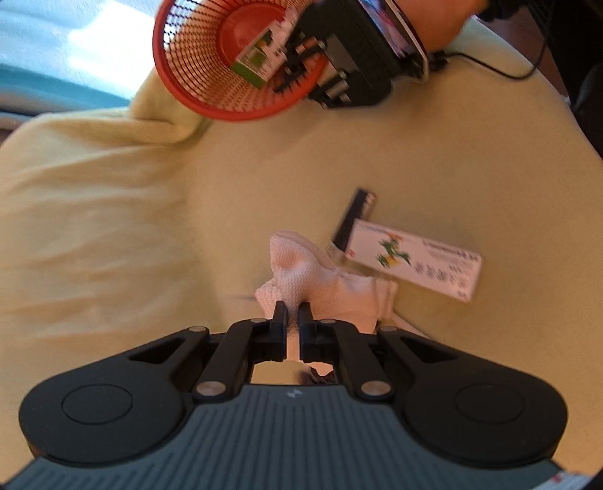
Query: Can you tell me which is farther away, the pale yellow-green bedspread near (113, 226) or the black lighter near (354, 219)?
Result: pale yellow-green bedspread
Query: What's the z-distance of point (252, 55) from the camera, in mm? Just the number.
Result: 332
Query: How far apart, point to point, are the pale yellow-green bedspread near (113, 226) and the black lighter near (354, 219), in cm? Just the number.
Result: 34.0
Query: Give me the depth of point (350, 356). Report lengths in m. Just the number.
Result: 0.077
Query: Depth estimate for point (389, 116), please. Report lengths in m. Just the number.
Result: 0.264
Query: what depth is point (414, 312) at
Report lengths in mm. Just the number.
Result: 234
